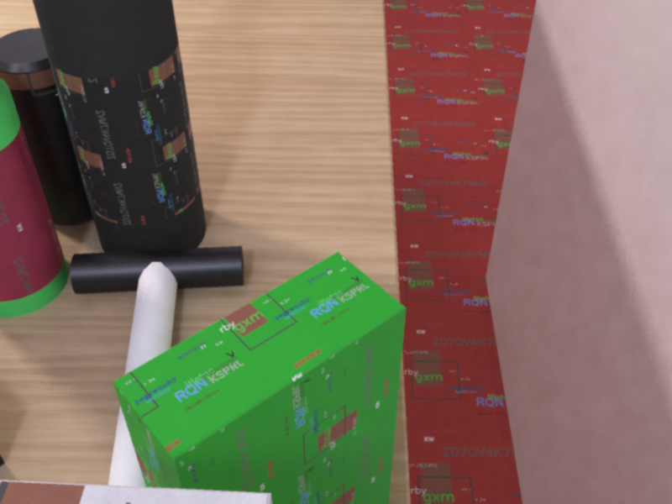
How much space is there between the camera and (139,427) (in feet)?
0.905

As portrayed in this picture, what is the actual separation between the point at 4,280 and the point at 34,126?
10.2 cm

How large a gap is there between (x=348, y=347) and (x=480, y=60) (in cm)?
186.1

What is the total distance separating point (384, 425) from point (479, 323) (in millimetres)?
1075

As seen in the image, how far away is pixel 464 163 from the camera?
5.664ft

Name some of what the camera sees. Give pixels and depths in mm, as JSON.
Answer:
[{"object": "hammer", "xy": [151, 310], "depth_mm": 491}]

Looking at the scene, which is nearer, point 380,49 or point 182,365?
point 182,365

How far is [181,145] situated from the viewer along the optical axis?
507mm

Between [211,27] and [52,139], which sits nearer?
[52,139]

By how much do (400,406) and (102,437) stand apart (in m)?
0.171

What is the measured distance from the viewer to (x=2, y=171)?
1.491ft

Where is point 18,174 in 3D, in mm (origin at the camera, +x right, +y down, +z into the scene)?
(-184, -45, 466)

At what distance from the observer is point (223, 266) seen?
0.522 meters

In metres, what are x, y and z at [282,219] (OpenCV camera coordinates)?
(-0.039, -0.024, 0.590)

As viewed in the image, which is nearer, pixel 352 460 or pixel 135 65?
pixel 352 460

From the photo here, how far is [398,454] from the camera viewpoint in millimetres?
446

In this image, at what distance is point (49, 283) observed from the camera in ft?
1.715

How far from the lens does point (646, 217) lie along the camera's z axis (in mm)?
686
